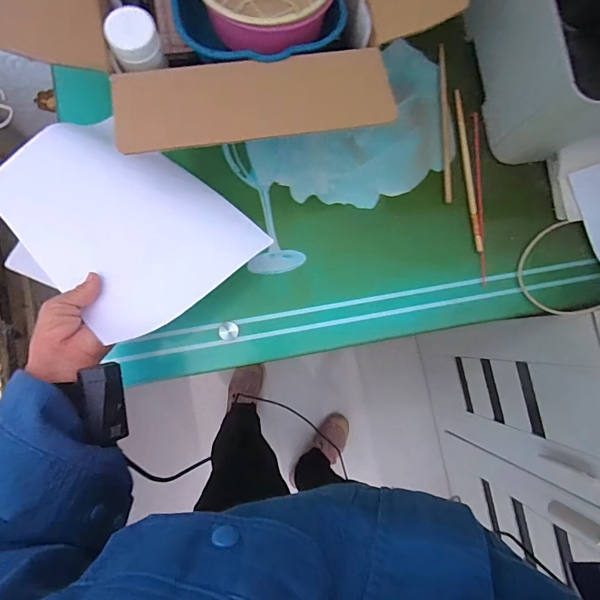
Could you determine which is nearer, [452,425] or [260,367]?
[452,425]

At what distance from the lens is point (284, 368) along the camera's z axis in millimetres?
2110

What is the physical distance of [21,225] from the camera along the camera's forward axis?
1.491 ft

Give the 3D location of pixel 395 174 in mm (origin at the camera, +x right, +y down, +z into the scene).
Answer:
(134, -177, 567)

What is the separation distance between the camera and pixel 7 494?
11.92 inches

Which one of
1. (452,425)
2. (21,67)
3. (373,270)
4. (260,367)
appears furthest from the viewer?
(260,367)

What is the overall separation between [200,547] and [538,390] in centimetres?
68.7

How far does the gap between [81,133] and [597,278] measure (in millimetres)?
727

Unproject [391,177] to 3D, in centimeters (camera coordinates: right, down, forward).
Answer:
(12.9, -17.3, 56.7)

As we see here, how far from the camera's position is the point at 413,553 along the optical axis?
228 millimetres

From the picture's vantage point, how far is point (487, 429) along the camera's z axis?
922mm

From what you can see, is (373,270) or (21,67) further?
(21,67)

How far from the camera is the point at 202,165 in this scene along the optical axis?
533mm

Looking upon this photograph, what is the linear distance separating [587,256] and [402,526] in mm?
524

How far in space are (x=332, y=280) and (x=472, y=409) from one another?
0.61 meters

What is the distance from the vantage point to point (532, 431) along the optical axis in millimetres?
748

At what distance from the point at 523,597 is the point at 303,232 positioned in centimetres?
45.1

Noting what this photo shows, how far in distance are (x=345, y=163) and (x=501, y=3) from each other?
0.924 ft

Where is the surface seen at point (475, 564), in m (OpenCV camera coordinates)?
(0.097, 0.146, 0.222)

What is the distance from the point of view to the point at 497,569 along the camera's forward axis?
230 mm

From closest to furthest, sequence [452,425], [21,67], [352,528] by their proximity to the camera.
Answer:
[352,528] < [21,67] < [452,425]

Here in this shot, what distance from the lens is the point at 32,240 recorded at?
451 mm

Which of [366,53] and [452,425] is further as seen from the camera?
[452,425]
